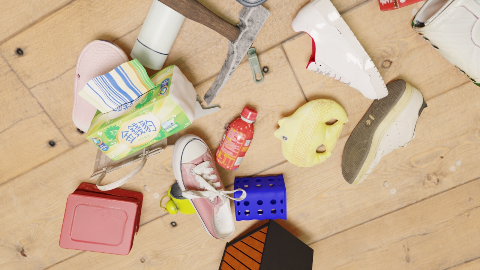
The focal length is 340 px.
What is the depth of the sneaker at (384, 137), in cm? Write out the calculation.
Edges: (416, 88), (348, 183)
Physical span across the view ≈ 25.0 cm
Span in pixels = √((416 - 348)² + (183 - 88)²) = 117 px
Depth = focal length × physical span / span in pixels = 340 × 25.0 / 117 = 72.6 cm
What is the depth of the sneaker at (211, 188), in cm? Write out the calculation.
Edges: (173, 150), (234, 226)
Physical span across the view ≈ 20.1 cm
Span in pixels = √((234 - 173)² + (226 - 150)²) = 97 px
Depth = focal length × physical span / span in pixels = 340 × 20.1 / 97 = 70.5 cm
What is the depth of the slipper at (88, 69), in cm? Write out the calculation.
Edges: (119, 47), (74, 124)
Physical span across the view ≈ 18.3 cm
Span in pixels = √((119 - 74)² + (124 - 47)²) = 89 px
Depth = focal length × physical span / span in pixels = 340 × 18.3 / 89 = 69.9 cm
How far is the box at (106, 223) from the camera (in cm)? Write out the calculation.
Edges: (64, 213), (139, 226)
Physical span across the view ≈ 17.3 cm
Span in pixels = √((139 - 64)² + (226 - 213)²) = 76 px
Depth = focal length × physical span / span in pixels = 340 × 17.3 / 76 = 77.4 cm
